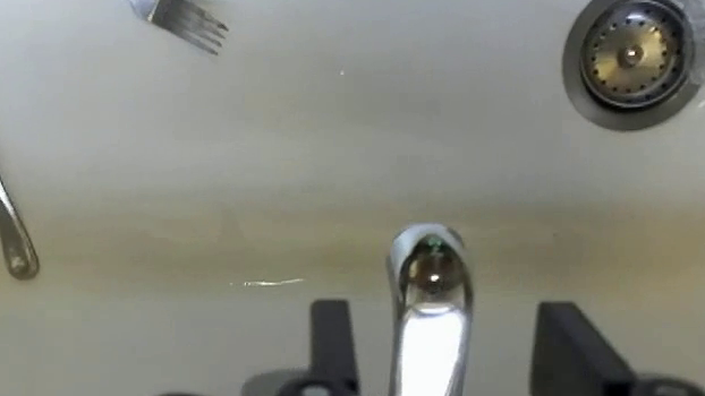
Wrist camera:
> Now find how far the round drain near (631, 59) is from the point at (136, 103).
14.6in
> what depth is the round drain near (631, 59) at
25.6in
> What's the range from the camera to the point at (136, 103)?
24.5in
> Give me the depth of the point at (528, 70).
25.4in
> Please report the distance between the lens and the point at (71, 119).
24.4in
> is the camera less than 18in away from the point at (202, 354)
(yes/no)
no
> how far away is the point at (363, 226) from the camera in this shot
26.3in
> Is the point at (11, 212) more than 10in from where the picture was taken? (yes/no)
yes
